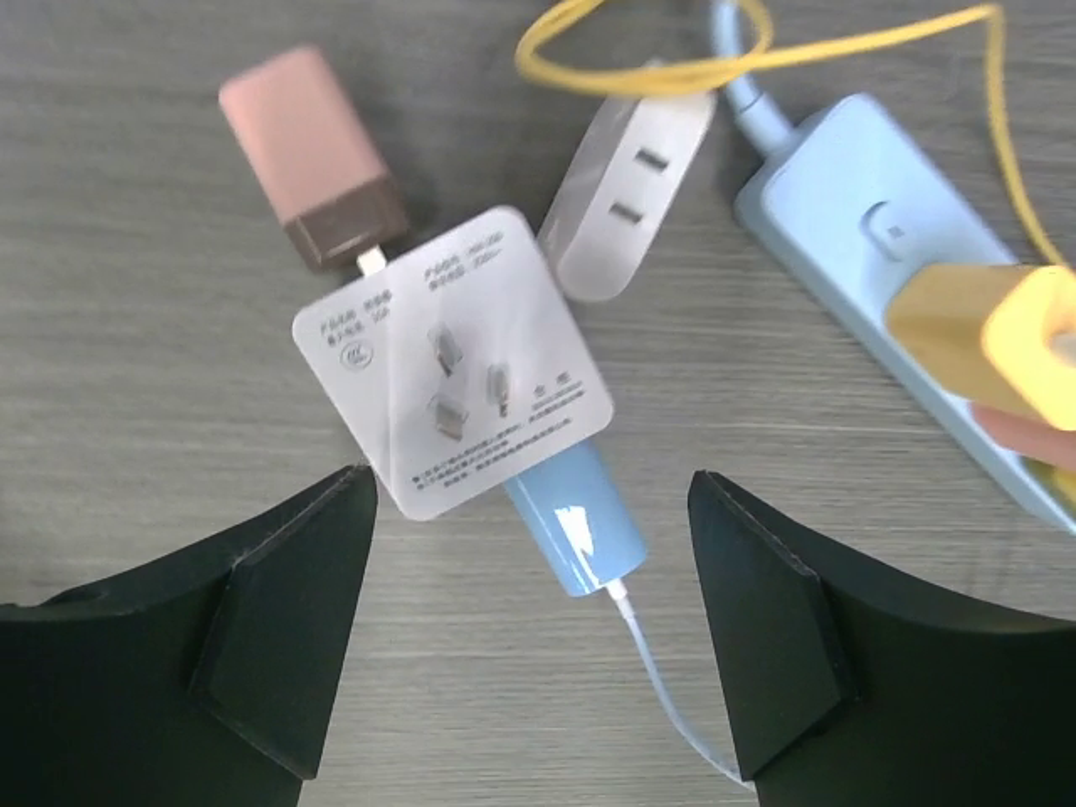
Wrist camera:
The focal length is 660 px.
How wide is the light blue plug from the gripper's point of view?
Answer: About 25 millimeters.
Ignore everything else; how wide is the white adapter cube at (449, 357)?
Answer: About 58 millimeters.
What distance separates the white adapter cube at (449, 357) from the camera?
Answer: About 152 millimeters.
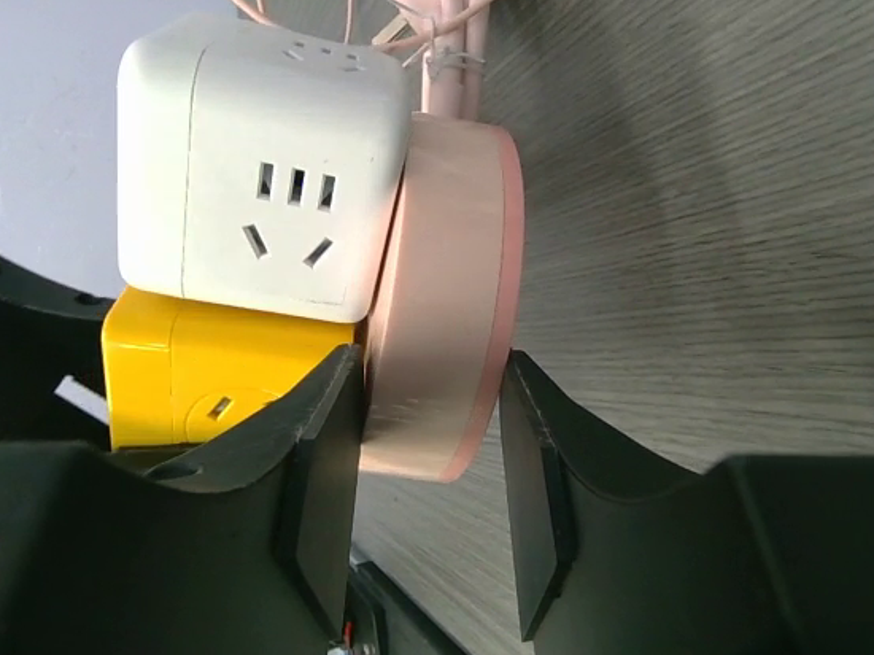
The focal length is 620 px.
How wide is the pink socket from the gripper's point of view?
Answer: About 29 millimeters.
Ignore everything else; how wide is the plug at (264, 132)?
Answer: About 54 millimeters.
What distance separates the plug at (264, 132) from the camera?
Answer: About 118 millimeters.
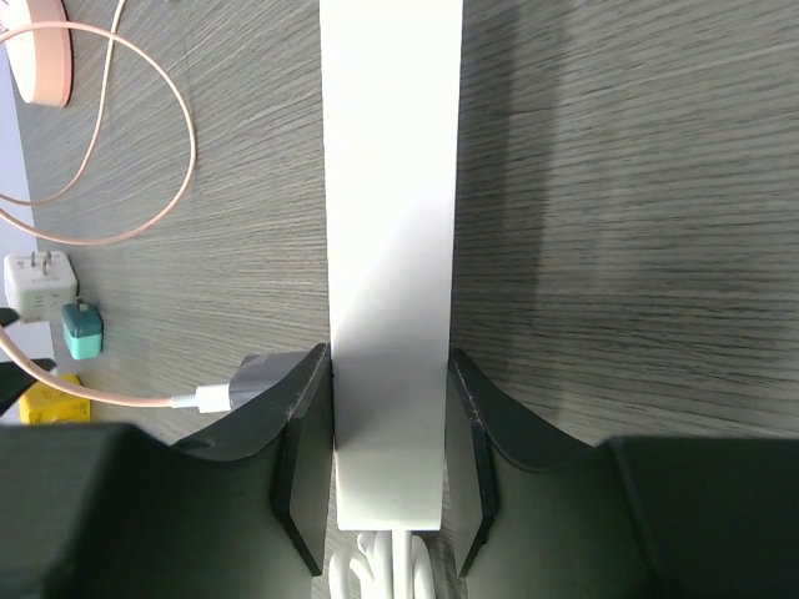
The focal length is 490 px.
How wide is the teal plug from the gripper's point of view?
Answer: About 38 millimeters.
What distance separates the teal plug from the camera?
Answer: About 479 millimeters.
